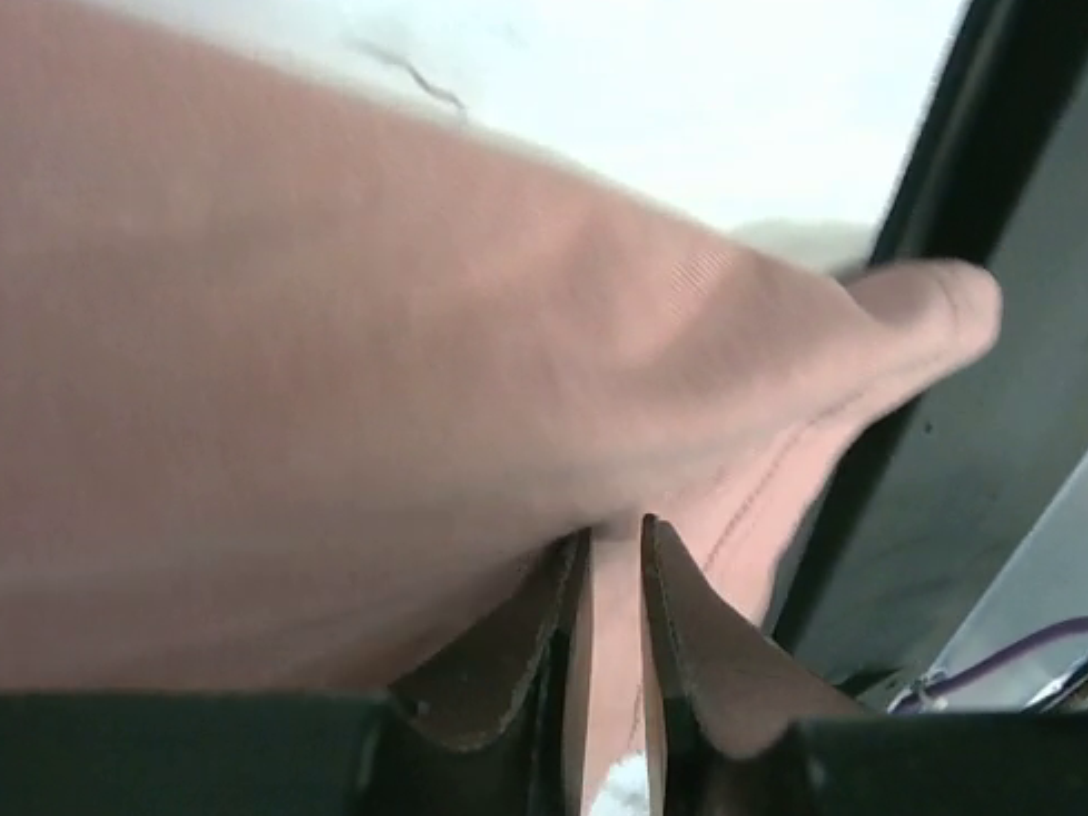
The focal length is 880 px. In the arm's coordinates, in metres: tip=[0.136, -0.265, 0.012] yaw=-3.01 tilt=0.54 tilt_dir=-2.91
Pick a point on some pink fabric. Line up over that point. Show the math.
Pink fabric: at (270, 356)
Going straight down, the gripper lands at: (612, 541)
Offset right in the image: about -0.040 m
Offset up in the image: about 0.061 m
Image right, in the arm's axes = (cos(yaw), sin(yaw)) = (cos(-3.01), sin(-3.01)) = (-0.991, -0.131)
Image up, in the arm's axes = (-sin(yaw), cos(yaw)) = (0.131, -0.991)
Move = offset right * image right + offset up * image up = -0.040 * (-0.991, -0.131) + 0.061 * (0.131, -0.991) = (0.048, -0.055) m
Target = tip + move = (0.136, -0.265) + (0.048, -0.055) = (0.184, -0.320) m
Distance to move = sqrt(0.048^2 + (-0.055)^2) = 0.073 m
Already lined up (within 0.02 m)? 0.073 >= 0.02, so no
